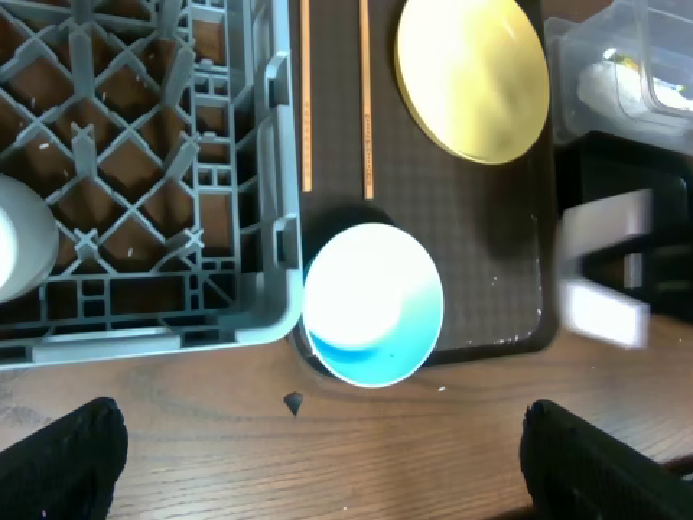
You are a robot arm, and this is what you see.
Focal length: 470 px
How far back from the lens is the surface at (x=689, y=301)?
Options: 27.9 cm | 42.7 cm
27.9 cm
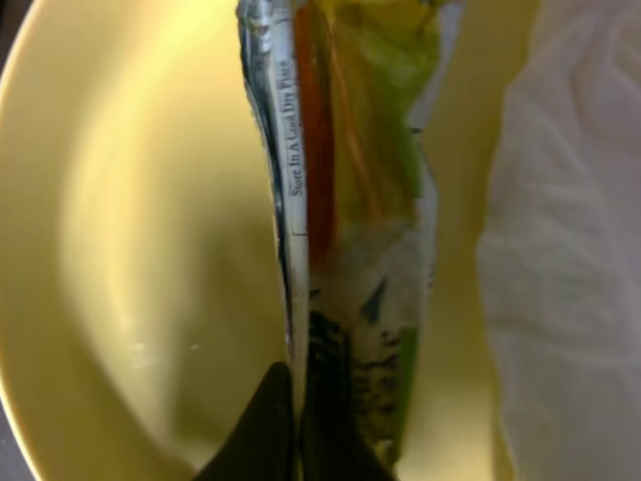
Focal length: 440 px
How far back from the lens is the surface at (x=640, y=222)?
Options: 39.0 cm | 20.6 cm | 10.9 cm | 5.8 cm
10.9 cm
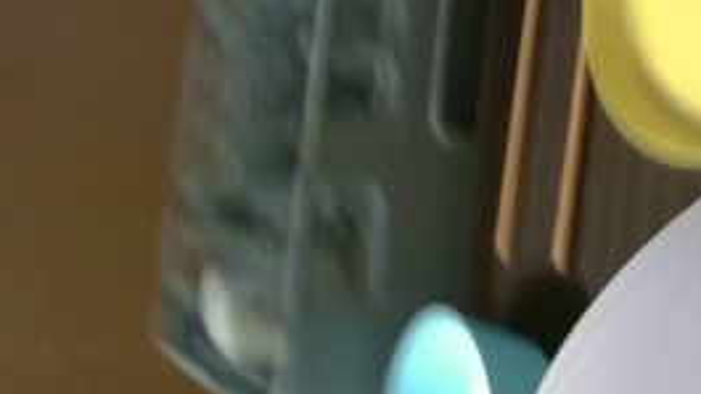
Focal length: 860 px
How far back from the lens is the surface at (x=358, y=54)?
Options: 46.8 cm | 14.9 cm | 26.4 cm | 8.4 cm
46.8 cm
